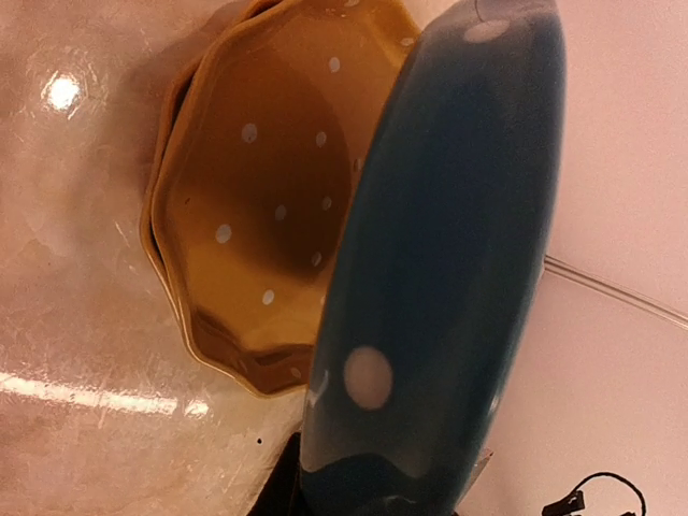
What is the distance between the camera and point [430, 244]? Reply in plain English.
In this image, the depth of point [430, 244] is roughly 5.1 cm.

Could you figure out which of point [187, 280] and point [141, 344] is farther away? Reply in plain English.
Depth comparison of point [187, 280] and point [141, 344]: the farther is point [141, 344].

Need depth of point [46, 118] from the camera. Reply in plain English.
The estimated depth of point [46, 118] from the camera is 9.6 cm.

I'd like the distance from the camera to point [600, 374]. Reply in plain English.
Point [600, 374] appears at a camera distance of 77.5 cm.

